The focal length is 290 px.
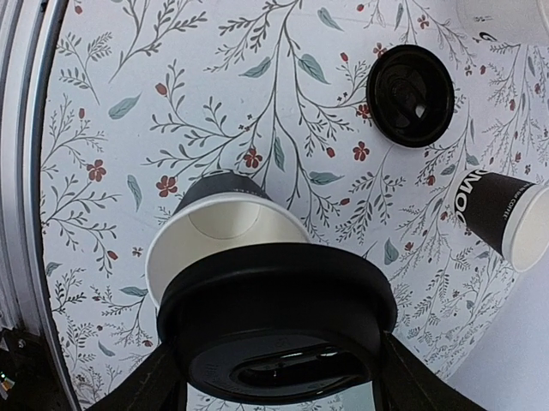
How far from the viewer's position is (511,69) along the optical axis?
0.25m

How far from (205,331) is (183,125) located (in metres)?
0.18

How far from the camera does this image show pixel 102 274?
24.3cm

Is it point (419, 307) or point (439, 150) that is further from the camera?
point (419, 307)

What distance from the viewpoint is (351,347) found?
0.07 meters

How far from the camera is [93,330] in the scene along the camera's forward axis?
26.3 cm

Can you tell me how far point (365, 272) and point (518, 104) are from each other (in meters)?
0.37

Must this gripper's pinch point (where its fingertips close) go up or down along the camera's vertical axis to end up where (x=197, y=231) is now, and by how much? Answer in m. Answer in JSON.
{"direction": "up", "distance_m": 0.029}

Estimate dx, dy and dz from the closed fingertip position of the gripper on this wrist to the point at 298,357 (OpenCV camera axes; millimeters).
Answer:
(6, -4, -10)

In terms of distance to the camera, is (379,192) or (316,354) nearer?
(316,354)

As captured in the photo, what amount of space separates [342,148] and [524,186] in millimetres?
178

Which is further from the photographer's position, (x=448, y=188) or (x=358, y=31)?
(x=448, y=188)

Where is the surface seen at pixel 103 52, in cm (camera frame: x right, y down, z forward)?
(-13.4, -11.7, 17.9)

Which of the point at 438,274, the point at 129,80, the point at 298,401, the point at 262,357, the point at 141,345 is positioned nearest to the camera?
the point at 262,357

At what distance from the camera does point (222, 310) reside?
0.07 metres

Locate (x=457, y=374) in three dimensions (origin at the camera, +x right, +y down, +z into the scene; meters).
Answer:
(0.403, 0.380, 0.485)

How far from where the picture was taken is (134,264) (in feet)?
0.81

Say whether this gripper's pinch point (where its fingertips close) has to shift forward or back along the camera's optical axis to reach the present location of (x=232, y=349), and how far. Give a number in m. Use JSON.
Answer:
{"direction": "back", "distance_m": 0.019}

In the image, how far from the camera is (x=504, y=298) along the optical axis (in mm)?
411

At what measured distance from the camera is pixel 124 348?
278 millimetres

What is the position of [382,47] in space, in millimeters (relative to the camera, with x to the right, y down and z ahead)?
(93, -136, 220)

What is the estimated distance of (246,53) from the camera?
20.3 centimetres

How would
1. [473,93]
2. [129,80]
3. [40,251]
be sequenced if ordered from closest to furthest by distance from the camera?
[129,80] → [40,251] → [473,93]

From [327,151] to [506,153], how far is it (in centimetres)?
25.6

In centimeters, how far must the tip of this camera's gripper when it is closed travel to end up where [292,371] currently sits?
0.9

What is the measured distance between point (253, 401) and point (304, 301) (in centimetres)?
6.4

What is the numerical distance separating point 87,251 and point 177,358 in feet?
0.68
